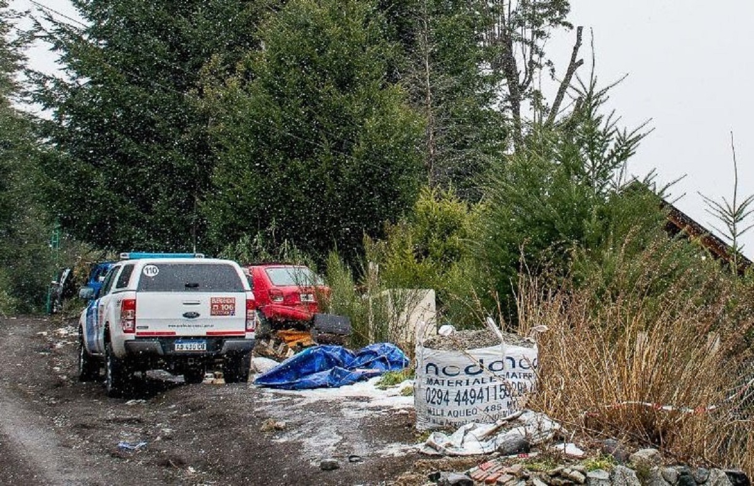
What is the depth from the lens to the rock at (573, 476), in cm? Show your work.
Opposite edges: (561, 471), (586, 482)
Actual span across the view ~ 20.3 cm
Span in pixels = sqrt((586 - 561)**2 + (482 - 471)**2) = 27 px
Focal length ~ 1030 px
Depth = focal length * actual span / span in pixels = 1030 * 20.3 / 27 = 774.4 cm
